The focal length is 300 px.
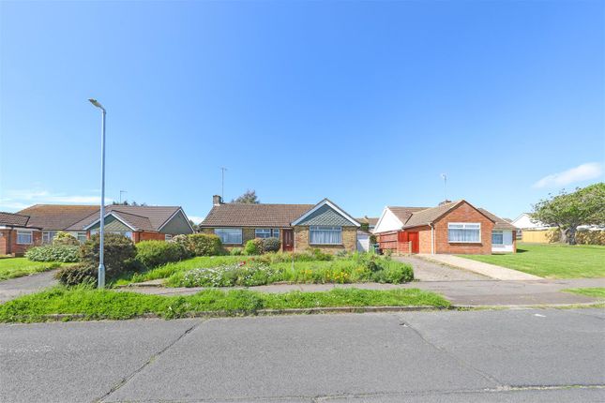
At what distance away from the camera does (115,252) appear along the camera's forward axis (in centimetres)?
1266

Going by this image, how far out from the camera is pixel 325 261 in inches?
694

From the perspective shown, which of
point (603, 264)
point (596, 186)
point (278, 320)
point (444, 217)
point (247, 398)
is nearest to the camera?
point (247, 398)

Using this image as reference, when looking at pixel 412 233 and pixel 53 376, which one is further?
pixel 412 233

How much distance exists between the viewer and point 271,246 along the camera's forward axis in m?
25.7

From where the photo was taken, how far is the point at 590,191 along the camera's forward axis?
3806 cm

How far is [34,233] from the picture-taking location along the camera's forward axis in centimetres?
3030

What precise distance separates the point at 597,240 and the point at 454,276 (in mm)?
41379

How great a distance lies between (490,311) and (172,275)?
1162 centimetres

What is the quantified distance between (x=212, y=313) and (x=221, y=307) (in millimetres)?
250

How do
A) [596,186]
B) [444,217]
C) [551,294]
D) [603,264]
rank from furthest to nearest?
[596,186]
[444,217]
[603,264]
[551,294]

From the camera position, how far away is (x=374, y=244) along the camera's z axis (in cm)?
3475

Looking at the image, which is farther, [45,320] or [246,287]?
[246,287]

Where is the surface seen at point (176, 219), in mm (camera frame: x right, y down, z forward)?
(-14667, 2134, 34688)

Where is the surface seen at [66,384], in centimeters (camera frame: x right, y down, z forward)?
(-307, 238, 387)

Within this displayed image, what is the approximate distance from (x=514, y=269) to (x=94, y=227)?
3254 cm

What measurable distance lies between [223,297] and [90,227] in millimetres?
26025

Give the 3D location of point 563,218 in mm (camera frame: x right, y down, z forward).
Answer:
(33966, 2260, 38719)

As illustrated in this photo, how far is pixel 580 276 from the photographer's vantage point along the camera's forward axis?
42.7ft

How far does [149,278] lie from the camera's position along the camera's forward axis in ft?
40.2

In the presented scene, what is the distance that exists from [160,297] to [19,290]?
24.9 feet

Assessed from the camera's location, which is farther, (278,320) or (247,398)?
(278,320)

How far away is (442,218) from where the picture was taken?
23.9m
